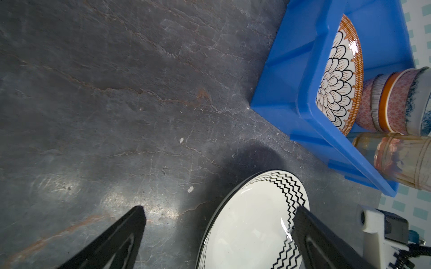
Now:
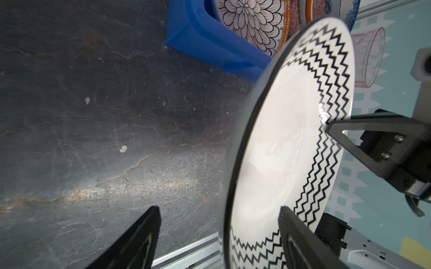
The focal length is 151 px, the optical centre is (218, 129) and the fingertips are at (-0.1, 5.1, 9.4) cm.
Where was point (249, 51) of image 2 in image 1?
[333, 136]
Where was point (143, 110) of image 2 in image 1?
[216, 157]
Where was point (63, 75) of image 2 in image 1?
[174, 117]
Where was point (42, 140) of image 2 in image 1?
[141, 166]
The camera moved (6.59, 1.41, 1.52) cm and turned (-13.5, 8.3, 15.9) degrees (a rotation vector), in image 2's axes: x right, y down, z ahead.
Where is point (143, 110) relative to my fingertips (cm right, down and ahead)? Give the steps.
In image 1: (216, 157)
Lens distortion: small
Without the rotation = (216, 157) rotated by (13.5, -8.3, -15.9) degrees = (197, 124)
Parallax in x = 197 - 143 = 54 px
Pixels from centre = 197 - 218 = -21 px
Depth = (focal length * move right - pixels from centre * move ahead) / parallax = (151 * 6.59 - (-21) * 1.52) / 54 = (995.09 - (-31.92)) / 54 = 1027.01 / 54 = 19.0 cm
Right of the camera = (x - centre x) * depth / focal length = (143 - 218) * 19.0 / 151 = -9.4 cm
Down from the camera = (y - centre y) * depth / focal length = (110 - 129) * 19.0 / 151 = -2.4 cm
Offset = (right, down, depth) - fingertips = (-9.4, -2.4, 19.0) - (-0.1, 5.1, 9.4) = (-9.3, -7.5, 9.6) cm
Between the fingers? no
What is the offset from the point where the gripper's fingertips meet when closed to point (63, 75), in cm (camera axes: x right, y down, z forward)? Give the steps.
In image 1: (174, 117)
Lens distortion: small
Without the rotation = (174, 117) rotated by (13.5, -8.3, -15.9) degrees = (140, 96)
Parallax in x = 140 - 63 = 77 px
Pixels from centre = 140 - 218 = -78 px
Depth = (focal length * move right - pixels from centre * move ahead) / parallax = (151 * 6.59 - (-78) * 1.52) / 77 = (995.09 - (-118.56)) / 77 = 1113.65 / 77 = 14.5 cm
Right of the camera ≈ -14.9 cm
Down from the camera ≈ -4.8 cm
Offset = (right, down, depth) - fingertips = (-14.9, -4.8, 14.5) - (-0.1, 5.1, 9.4) = (-14.8, -9.9, 5.1) cm
Between the fingers? no
